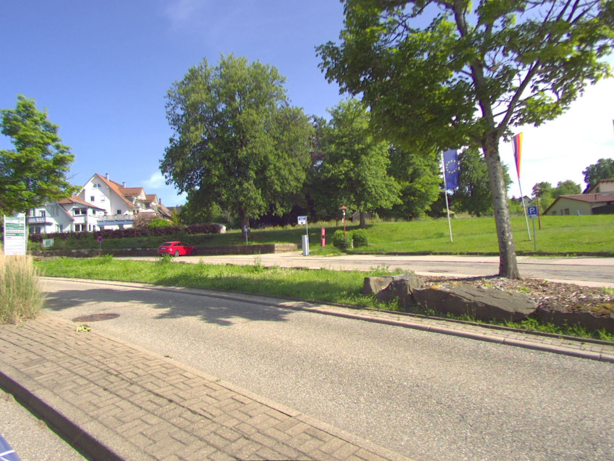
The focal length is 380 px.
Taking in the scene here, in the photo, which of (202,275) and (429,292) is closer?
(429,292)

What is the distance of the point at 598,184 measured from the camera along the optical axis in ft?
219

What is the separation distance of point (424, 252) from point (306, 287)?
2098cm

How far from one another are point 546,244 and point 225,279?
22932mm

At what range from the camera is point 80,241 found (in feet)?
146

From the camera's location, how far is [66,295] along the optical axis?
1012 centimetres

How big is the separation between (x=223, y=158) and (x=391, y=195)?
18.5 m

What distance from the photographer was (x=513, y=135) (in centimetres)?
793

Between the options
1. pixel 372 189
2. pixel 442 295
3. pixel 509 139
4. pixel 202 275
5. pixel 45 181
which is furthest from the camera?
pixel 372 189

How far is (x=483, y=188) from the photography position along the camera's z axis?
72600 mm

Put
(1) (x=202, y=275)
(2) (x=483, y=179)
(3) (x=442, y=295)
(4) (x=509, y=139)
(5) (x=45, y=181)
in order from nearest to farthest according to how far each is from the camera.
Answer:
(3) (x=442, y=295), (4) (x=509, y=139), (1) (x=202, y=275), (5) (x=45, y=181), (2) (x=483, y=179)

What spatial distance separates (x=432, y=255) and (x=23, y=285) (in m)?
25.5

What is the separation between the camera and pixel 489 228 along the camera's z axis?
41.1 m

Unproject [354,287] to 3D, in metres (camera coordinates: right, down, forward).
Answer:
(1.03, 1.22, 8.59)

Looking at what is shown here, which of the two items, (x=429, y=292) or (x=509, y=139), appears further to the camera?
(x=509, y=139)

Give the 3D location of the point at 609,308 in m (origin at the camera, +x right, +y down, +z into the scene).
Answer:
(3.89, 0.98, 5.26)

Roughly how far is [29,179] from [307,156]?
24279mm

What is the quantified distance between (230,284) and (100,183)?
78882mm

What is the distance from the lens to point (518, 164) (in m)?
26.5

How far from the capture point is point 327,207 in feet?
135

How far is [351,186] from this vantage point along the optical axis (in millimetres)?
41321

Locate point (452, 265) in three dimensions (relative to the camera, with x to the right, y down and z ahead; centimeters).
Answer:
(736, 170, 2004)
